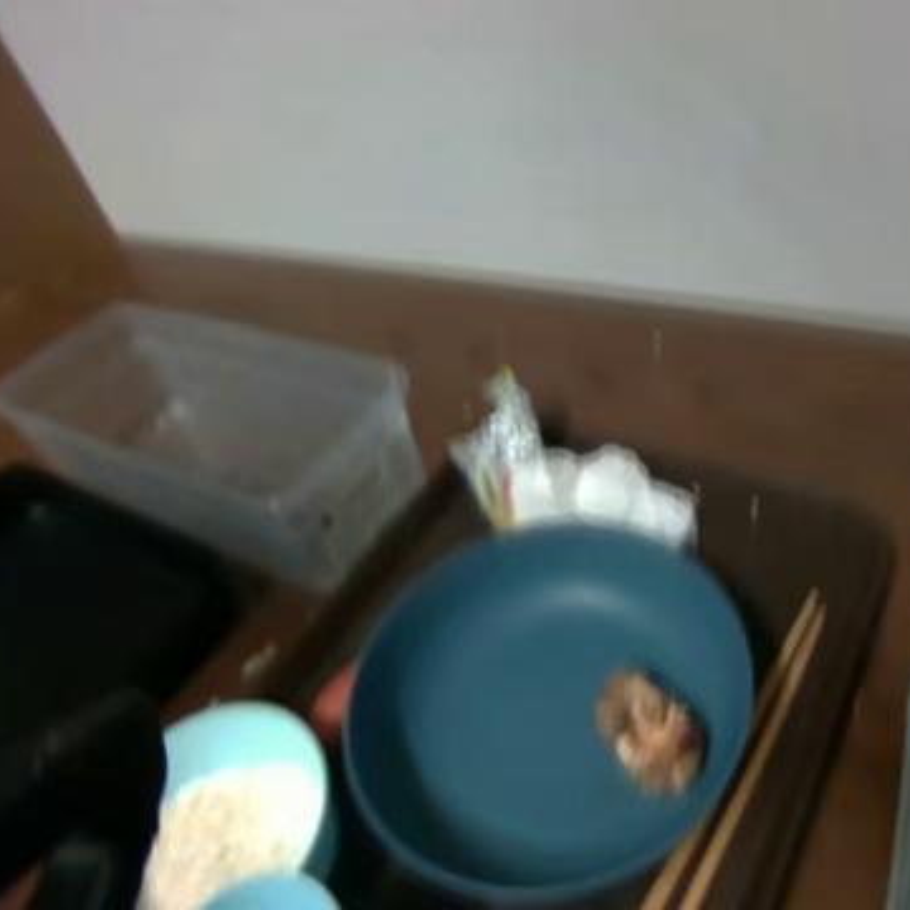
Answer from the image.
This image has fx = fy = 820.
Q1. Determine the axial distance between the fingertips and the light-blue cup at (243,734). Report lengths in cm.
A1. about 24.5 cm

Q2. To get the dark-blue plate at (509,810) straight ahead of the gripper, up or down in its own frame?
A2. down

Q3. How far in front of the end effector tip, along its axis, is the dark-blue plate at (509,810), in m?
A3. about 0.222 m

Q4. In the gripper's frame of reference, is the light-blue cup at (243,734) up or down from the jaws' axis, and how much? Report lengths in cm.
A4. 23.2 cm down

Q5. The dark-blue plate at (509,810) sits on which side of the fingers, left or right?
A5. left

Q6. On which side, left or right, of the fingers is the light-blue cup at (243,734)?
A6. left

